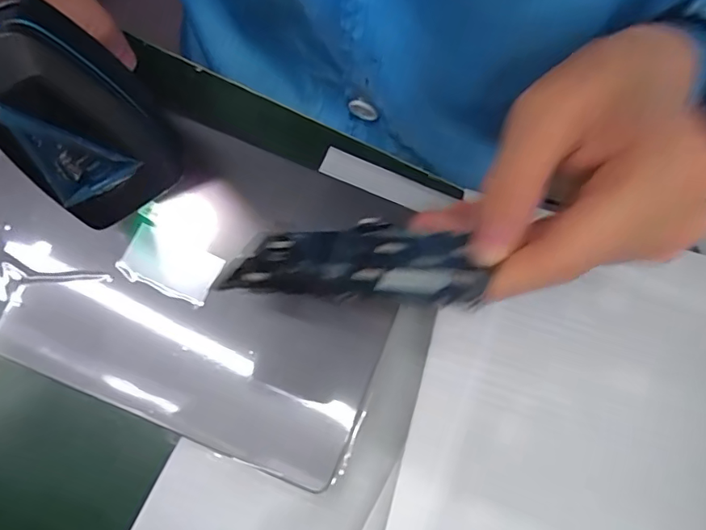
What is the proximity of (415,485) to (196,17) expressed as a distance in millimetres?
334

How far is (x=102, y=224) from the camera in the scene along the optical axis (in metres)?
0.242

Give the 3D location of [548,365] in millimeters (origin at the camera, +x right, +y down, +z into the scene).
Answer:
(102, 52, 258)

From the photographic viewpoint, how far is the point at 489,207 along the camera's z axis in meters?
0.183

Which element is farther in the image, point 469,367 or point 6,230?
point 6,230

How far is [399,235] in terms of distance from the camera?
21.6 cm

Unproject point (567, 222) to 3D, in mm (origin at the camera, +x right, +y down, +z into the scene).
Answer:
(71, -14, 164)

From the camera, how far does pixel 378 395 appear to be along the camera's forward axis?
0.907 feet

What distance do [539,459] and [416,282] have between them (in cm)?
13.0

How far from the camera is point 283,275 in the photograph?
218 millimetres

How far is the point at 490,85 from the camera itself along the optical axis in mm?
273

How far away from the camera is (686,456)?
25.3cm

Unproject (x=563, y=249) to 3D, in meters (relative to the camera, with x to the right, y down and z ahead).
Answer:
(0.069, -0.005, 0.162)

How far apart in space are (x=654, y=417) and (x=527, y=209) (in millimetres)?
163

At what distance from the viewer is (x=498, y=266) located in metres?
0.175

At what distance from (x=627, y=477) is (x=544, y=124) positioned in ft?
0.617

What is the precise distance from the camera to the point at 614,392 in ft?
0.854

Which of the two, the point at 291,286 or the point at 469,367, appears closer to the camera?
the point at 291,286

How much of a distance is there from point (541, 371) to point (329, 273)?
0.129 m

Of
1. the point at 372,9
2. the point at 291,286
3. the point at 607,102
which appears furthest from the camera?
the point at 372,9

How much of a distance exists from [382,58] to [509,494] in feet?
0.748

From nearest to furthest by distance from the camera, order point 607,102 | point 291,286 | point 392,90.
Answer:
point 607,102
point 291,286
point 392,90
